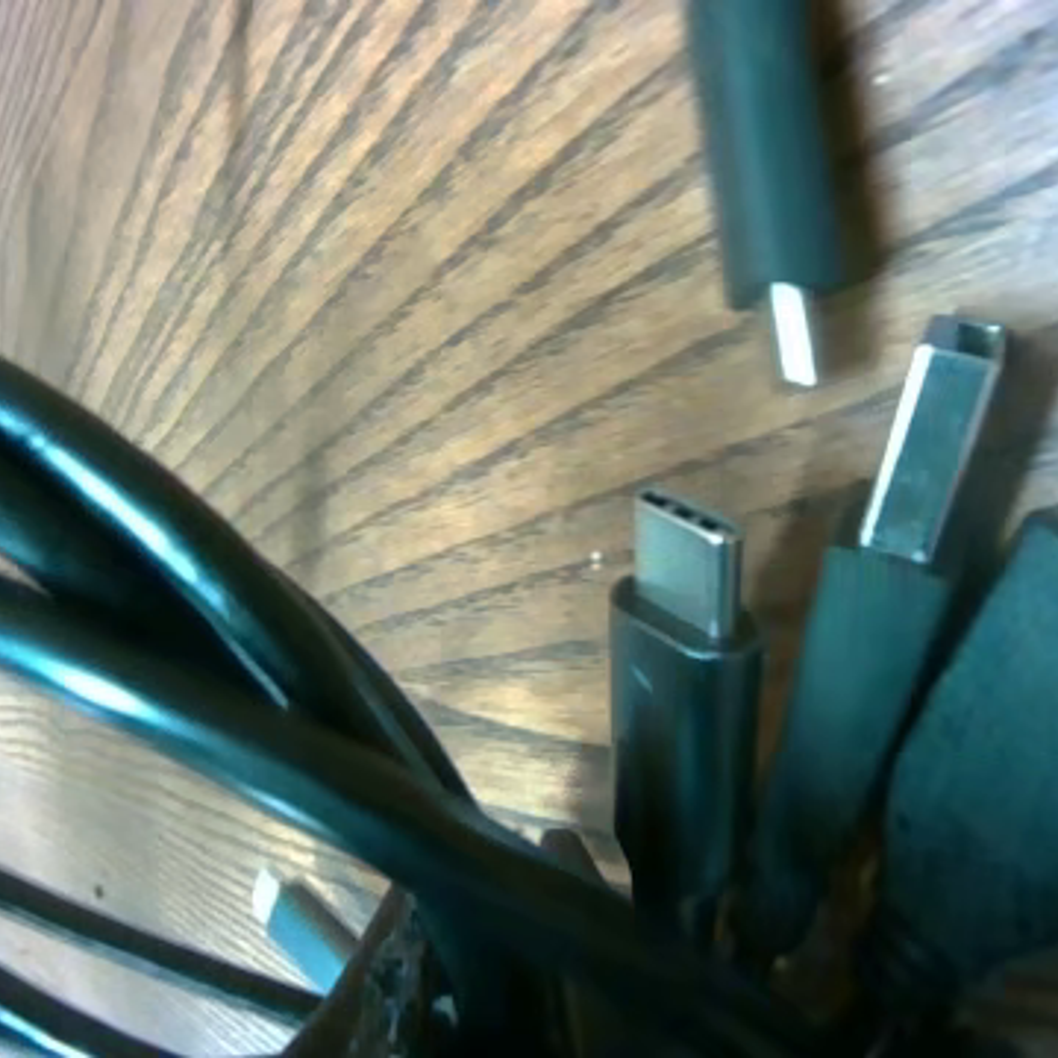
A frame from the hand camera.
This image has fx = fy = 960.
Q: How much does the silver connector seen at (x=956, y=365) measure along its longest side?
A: 16 millimeters end to end.
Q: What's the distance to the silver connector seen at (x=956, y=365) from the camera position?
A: The silver connector seen at (x=956, y=365) sits about 61 millimeters away.
